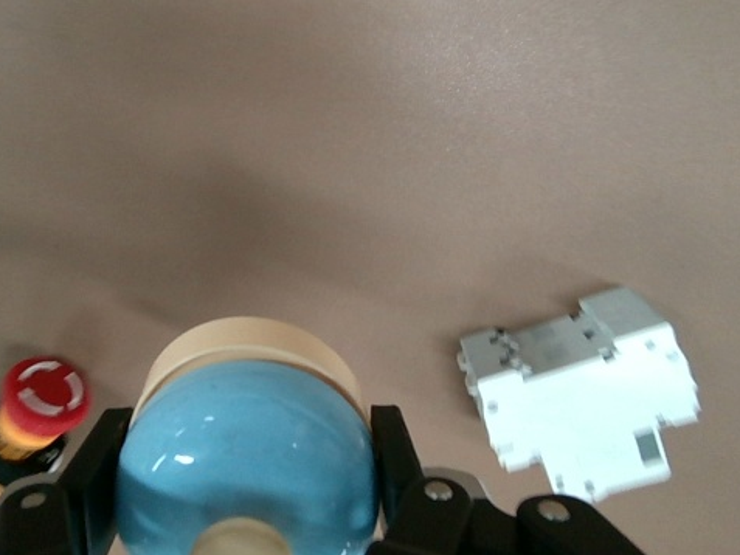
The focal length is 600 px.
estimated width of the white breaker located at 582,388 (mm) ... 76
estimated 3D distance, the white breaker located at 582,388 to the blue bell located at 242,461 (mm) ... 158
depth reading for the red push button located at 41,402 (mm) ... 254
